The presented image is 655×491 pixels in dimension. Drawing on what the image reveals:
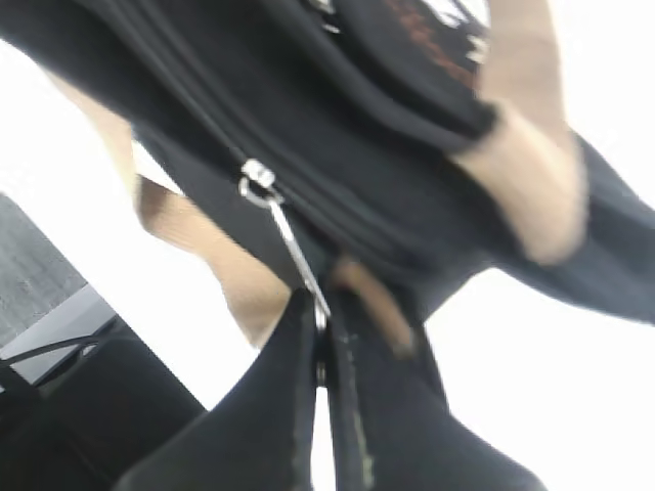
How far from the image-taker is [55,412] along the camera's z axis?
1.774 ft

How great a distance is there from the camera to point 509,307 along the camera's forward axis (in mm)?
291

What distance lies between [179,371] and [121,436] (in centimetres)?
26.9

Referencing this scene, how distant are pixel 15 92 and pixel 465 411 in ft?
1.138

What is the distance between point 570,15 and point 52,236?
0.337 metres

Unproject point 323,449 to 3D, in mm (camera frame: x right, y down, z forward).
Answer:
(-4, 148, 334)

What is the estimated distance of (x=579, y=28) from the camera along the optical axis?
24.9 cm

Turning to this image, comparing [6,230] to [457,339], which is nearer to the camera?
[457,339]

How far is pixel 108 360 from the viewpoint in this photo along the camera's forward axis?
0.614 m

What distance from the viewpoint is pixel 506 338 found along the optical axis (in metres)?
0.296

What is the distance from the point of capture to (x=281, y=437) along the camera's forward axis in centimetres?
6.5

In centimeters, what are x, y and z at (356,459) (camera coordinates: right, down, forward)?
(0.3, 2.8, 6.1)

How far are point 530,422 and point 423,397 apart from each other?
0.270 m

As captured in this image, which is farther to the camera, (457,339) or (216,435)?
(457,339)

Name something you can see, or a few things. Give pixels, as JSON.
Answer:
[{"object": "zipper", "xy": [194, 101]}]

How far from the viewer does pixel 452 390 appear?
310 millimetres

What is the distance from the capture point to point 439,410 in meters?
0.072

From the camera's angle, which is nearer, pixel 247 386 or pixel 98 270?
pixel 247 386
